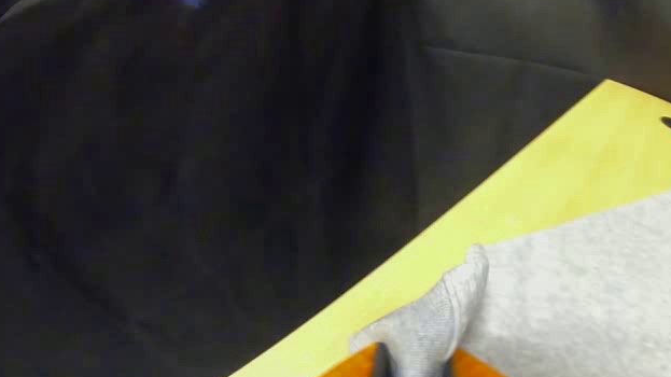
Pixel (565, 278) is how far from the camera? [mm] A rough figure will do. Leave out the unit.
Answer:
145
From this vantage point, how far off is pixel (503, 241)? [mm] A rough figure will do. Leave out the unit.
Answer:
178
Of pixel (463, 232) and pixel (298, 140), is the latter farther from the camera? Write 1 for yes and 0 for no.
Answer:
1
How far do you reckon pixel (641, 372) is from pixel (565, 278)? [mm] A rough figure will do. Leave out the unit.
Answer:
73
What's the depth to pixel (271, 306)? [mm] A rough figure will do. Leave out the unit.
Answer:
550
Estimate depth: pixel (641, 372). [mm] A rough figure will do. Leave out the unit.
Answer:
85
